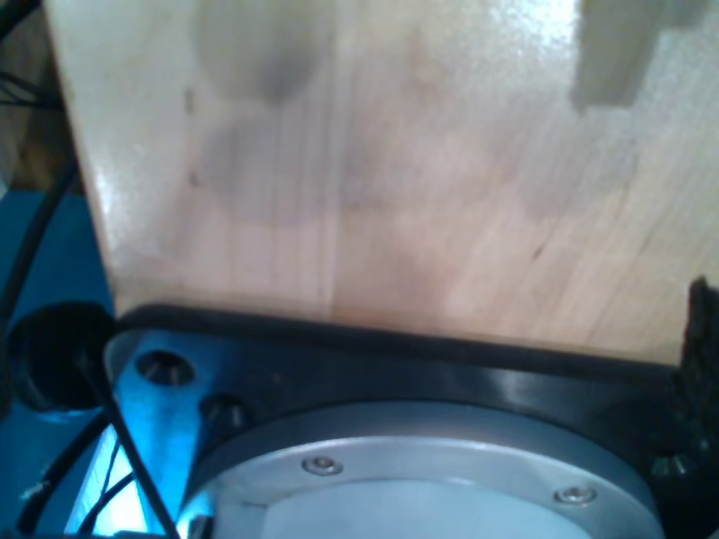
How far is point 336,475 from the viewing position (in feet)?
0.48

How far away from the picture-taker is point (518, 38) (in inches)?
3.61

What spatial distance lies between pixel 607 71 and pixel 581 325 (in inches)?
2.05

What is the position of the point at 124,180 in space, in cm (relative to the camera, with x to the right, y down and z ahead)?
(-3.8, -1.5, 11.3)

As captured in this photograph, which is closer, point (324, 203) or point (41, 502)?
point (324, 203)

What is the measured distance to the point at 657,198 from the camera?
0.11 meters

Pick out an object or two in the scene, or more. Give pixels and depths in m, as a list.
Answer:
- wooden board [371,170]: 0.108 m
- round metal flange [427,484]: 0.145 m

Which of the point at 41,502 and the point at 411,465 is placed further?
the point at 41,502

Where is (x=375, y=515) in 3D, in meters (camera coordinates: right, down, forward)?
(0.004, 0.050, 0.141)

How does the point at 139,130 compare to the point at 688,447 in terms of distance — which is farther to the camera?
the point at 688,447

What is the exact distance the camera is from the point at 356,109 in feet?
0.33

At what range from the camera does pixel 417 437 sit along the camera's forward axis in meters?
0.13

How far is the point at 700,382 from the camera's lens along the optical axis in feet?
0.41

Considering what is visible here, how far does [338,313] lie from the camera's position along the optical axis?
0.434ft

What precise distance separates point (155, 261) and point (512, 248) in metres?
0.06

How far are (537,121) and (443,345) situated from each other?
0.05 m

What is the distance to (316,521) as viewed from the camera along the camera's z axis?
0.14 meters

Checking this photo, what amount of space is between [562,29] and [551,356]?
66 millimetres
